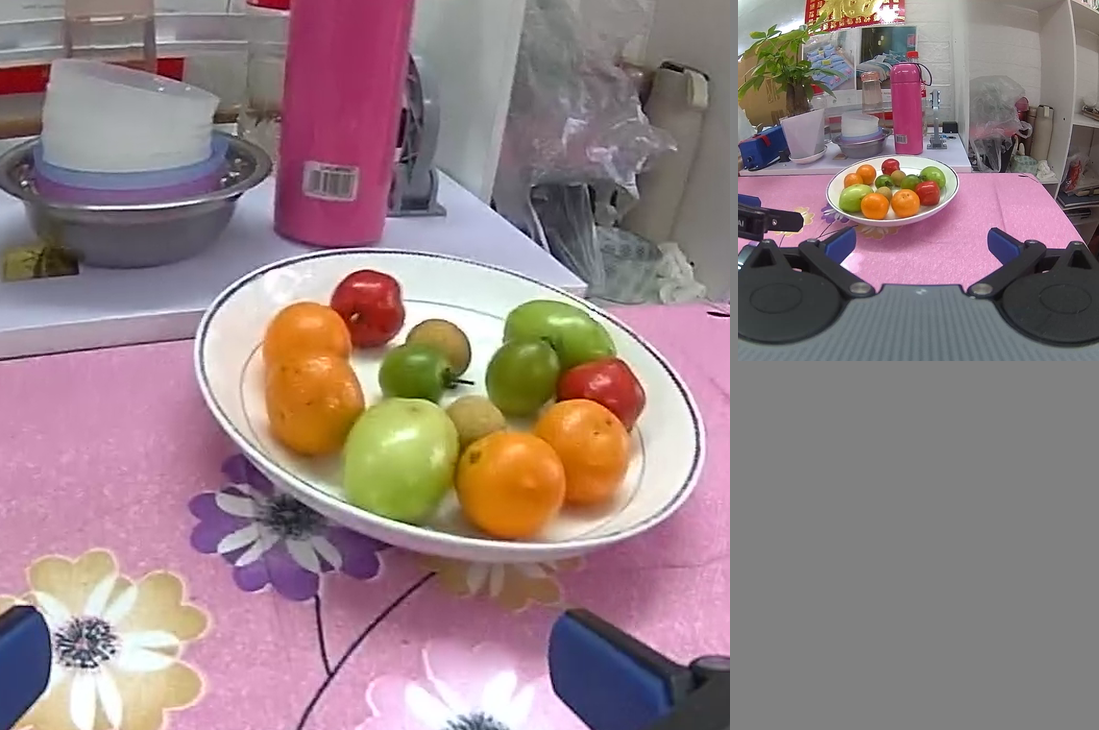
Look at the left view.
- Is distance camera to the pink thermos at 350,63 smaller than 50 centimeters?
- Yes.
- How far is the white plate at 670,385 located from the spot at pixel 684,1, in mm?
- About 590 millimeters.
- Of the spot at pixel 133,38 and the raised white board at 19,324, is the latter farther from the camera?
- No.
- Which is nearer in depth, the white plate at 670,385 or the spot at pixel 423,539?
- The spot at pixel 423,539.
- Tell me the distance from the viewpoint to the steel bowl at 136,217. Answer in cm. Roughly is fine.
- About 34 centimeters.
